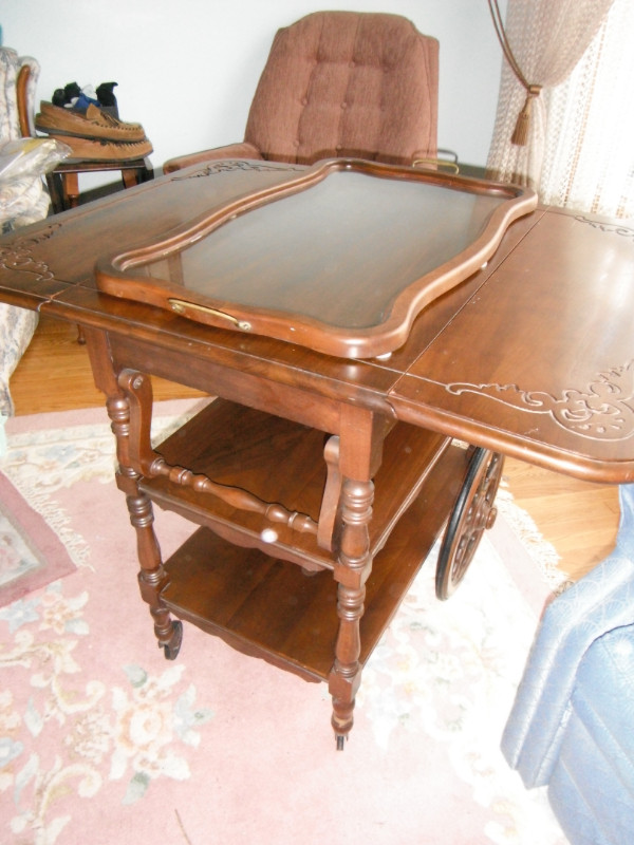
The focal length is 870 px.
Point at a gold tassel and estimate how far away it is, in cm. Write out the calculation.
Pixel: (524, 118)
Edges: (517, 145), (535, 86)
Size in the image = √((535 − 517)² + (145 − 86)²) = 62 px
True size ≈ 15.5 cm
Distance = focal length × true size ÷ size in the image = 870 × 15.5 ÷ 62 = 217.5 cm
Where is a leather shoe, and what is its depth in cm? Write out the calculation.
Pixel: (105, 148)
Edges: (50, 136), (150, 152)
Size in the image = √((150 − 50)² + (152 − 136)²) = 101 px
True size ≈ 27.5 cm
Distance = focal length × true size ÷ size in the image = 870 × 27.5 ÷ 101 = 236.9 cm
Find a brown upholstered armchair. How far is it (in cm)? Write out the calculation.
Pixel: (342, 94)
Edges: (165, 164), (437, 64)
Size in the image = √((437 − 165)² + (164 − 64)²) = 290 px
True size ≈ 76.7 cm
Distance = focal length × true size ÷ size in the image = 870 × 76.7 ÷ 290 = 230.1 cm
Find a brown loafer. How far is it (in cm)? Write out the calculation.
Pixel: (86, 124)
Edges: (35, 116), (144, 133)
Size in the image = √((144 − 35)² + (133 − 116)²) = 110 px
True size ≈ 29.9 cm
Distance = focal length × true size ÷ size in the image = 870 × 29.9 ÷ 110 = 236.5 cm
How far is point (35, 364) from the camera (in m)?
2.378
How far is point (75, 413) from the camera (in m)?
2.186
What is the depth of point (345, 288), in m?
1.283
